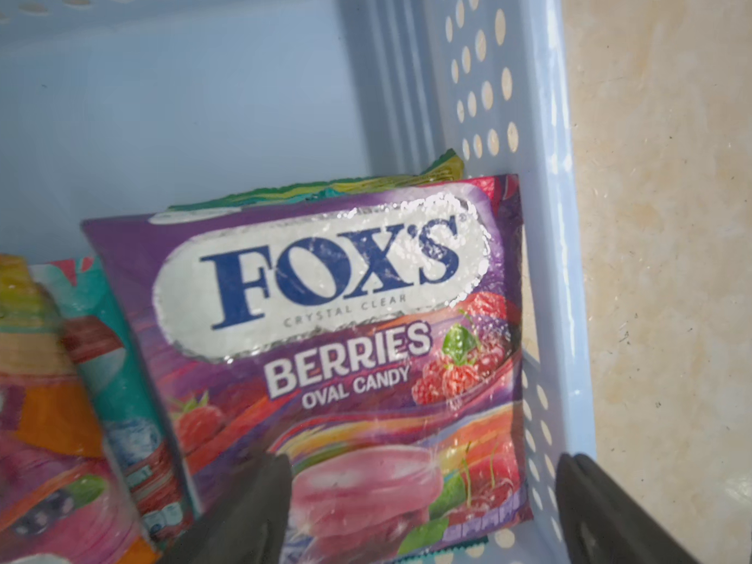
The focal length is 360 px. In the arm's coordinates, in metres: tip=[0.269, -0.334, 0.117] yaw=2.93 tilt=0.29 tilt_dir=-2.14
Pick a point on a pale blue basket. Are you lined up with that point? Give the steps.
Pale blue basket: at (120, 63)
Where the gripper would land: (404, 398)
Error right in the image: about -0.111 m
Error up in the image: about 0.113 m
Image right, in the arm's axes = (cos(yaw), sin(yaw)) = (cos(2.93), sin(2.93)) = (-0.978, 0.210)
Image up, in the arm's axes = (-sin(yaw), cos(yaw)) = (-0.210, -0.978)
Move = error right * image right + error up * image up = -0.111 * (-0.978, 0.210) + 0.113 * (-0.210, -0.978) = (0.085, -0.134) m
New position = tip + move = (0.269, -0.334) + (0.085, -0.134) = (0.354, -0.468) m
Distance to move = sqrt(0.085^2 + (-0.134)^2) = 0.159 m
Lined up (within 0.02 m)? 0.159 >= 0.02, so no
